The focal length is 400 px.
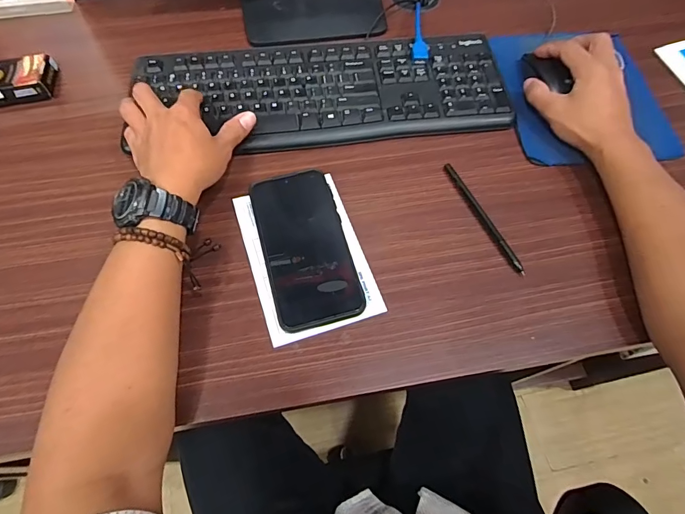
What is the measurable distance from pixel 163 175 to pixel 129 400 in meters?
0.178

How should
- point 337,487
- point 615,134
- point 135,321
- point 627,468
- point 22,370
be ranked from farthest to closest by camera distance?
point 627,468 → point 337,487 → point 615,134 → point 22,370 → point 135,321

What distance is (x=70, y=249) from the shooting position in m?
0.381

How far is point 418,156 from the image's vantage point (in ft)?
1.461

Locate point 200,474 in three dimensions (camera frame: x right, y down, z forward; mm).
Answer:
(-202, 307, 553)

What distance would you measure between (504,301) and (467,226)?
85 millimetres

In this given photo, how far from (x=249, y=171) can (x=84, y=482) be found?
313mm

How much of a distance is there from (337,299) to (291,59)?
0.312 m

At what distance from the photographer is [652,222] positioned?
371mm

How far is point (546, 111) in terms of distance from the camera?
444mm

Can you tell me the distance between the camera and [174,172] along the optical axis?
0.332 meters

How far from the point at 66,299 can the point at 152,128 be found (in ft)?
0.589

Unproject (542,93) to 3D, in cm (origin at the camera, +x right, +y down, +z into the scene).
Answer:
(21.7, -17.8, 44.7)

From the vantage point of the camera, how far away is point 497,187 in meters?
0.439

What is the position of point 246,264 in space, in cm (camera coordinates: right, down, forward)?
(-9.3, 0.7, 38.1)

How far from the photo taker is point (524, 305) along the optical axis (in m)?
0.376

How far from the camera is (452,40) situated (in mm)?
512

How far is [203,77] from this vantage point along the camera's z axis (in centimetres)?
46.6

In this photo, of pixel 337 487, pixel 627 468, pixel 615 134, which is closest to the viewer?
pixel 615 134

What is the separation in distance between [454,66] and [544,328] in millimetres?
319

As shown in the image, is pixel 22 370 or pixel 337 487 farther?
pixel 337 487

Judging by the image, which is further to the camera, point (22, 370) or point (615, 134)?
point (615, 134)

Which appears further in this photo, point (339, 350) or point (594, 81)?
point (594, 81)
